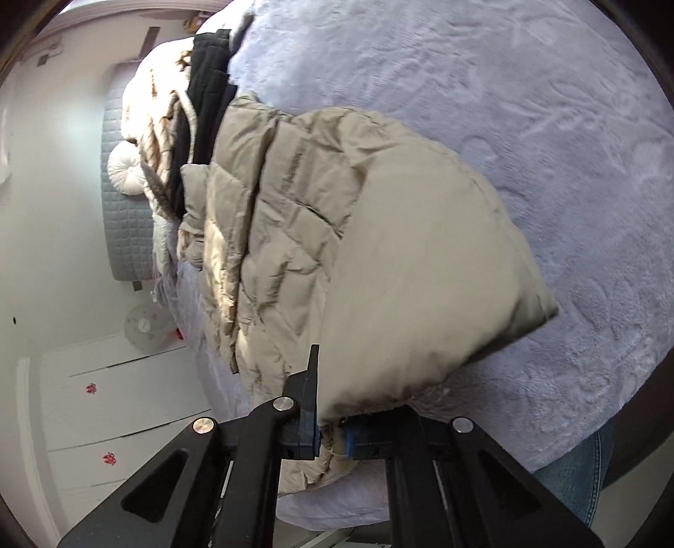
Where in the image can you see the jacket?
[379, 261]

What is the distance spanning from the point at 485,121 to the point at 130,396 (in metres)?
2.644

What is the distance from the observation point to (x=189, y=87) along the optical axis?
14.45 inches

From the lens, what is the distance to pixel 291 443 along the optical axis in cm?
6.5

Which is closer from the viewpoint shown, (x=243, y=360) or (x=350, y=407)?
(x=350, y=407)

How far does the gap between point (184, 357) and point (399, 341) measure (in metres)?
2.686

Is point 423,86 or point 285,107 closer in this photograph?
point 423,86

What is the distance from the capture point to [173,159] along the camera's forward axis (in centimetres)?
48.6

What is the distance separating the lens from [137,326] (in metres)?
1.852

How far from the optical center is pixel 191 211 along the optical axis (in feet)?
1.442

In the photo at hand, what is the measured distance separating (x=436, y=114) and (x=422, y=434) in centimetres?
17.8

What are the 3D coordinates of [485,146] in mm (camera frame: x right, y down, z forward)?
(89, -81, 114)

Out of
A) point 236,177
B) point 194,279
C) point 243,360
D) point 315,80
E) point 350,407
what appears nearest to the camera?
point 350,407

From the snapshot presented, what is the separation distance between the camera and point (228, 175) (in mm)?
313

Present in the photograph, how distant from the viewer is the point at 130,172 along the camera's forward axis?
1.060 meters

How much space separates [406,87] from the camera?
146 millimetres

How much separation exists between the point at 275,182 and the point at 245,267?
0.142 m

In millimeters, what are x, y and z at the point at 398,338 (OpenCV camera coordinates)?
(17, 13, 63)
